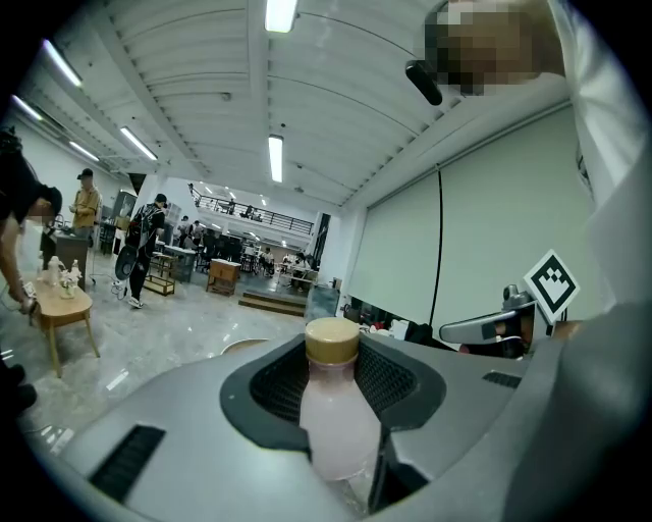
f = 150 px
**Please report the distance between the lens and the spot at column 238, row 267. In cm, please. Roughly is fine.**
That's 326 centimeters.

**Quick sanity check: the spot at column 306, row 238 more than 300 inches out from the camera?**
No

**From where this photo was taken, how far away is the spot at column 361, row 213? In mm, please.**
2950 millimeters or so.

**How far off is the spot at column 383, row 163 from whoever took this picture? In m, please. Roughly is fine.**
2.03 meters.

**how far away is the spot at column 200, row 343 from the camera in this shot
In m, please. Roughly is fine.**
Close to 1.24 meters.

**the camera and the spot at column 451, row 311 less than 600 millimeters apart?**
No

